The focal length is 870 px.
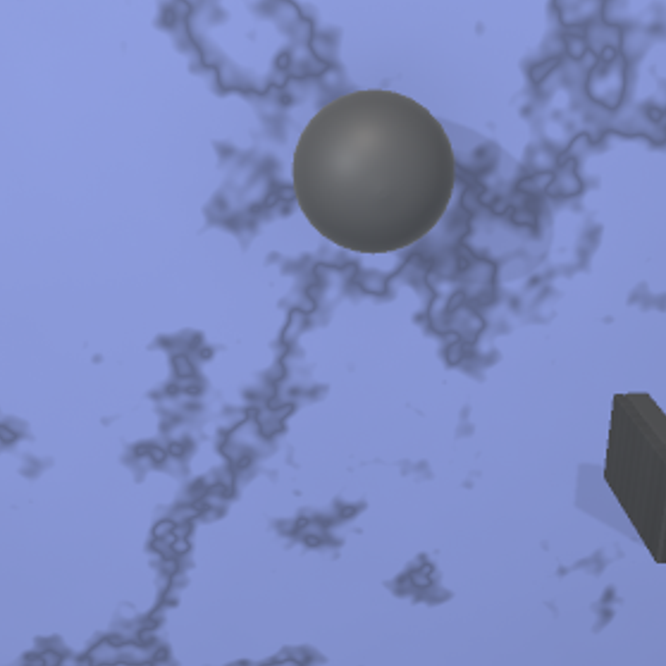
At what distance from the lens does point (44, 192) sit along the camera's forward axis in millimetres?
228

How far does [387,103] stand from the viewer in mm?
197

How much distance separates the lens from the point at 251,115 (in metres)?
0.224

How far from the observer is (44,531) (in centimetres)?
27.2

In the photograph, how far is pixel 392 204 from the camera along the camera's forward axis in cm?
19.5

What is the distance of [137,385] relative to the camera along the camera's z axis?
0.833ft
